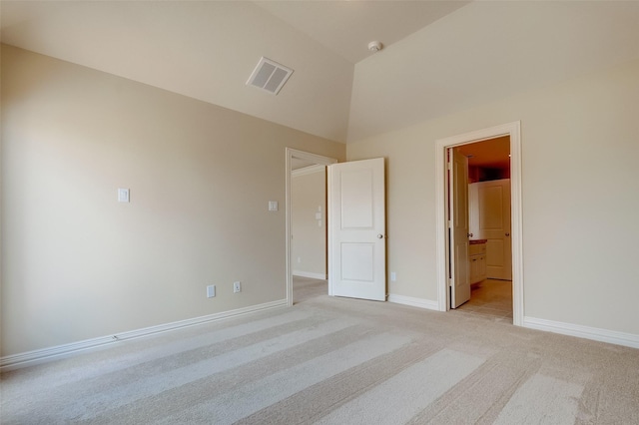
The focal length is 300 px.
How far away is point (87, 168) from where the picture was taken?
256 cm

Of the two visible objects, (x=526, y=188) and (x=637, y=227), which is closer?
(x=637, y=227)

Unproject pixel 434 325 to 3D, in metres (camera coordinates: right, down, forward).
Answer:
(1.19, 1.17, 3.07)

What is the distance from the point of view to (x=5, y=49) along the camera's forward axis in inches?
87.8

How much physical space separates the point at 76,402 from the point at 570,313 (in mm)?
3892

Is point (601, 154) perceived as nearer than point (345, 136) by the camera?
Yes

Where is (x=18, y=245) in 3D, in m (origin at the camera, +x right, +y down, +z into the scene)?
(-2.27, 0.25, 2.25)

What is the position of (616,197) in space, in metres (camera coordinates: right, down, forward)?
(2.54, -0.13, 2.56)

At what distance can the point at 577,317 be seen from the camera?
2.72 metres

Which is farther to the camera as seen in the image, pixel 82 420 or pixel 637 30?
pixel 637 30

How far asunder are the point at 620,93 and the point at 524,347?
2.32 m

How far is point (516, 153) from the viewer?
3.10m

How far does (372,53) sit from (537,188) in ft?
7.18

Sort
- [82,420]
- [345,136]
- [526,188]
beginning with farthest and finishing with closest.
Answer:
[345,136] → [526,188] → [82,420]

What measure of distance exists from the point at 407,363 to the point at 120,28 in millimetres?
3445

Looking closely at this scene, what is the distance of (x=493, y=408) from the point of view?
1656 millimetres

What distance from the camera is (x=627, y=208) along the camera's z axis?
2.51 m

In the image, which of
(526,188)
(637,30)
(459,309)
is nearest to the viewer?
(637,30)

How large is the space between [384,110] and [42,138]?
3.49 metres

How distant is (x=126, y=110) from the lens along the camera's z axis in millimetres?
2771

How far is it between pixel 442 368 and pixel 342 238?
99.1 inches

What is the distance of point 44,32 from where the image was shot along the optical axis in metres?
2.24

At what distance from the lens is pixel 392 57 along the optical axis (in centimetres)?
319
